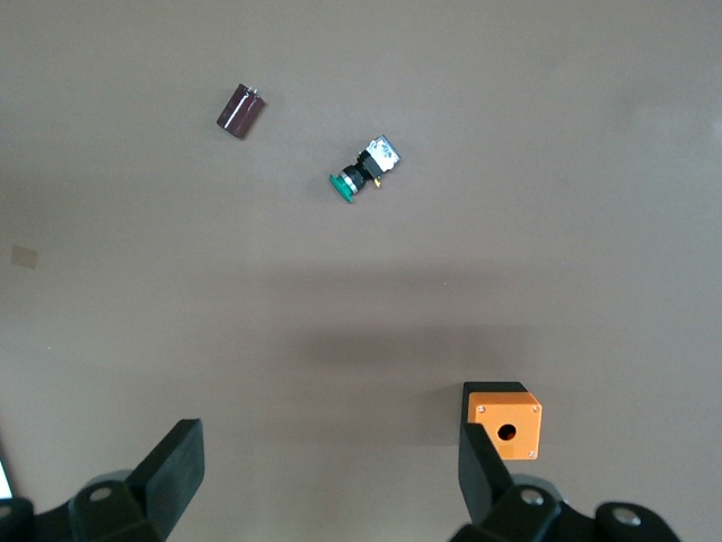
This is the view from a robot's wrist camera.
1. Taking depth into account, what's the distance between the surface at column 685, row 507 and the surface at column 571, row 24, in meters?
roughly 0.649 m
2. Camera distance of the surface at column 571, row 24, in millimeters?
484 mm, roughly.
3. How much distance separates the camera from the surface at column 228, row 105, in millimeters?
474 mm from the camera.
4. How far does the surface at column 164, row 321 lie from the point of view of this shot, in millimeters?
Estimated at 540 mm.
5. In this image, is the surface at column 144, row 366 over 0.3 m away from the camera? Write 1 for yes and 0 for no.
1
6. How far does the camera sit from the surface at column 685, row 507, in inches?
Roughly 23.6 in.
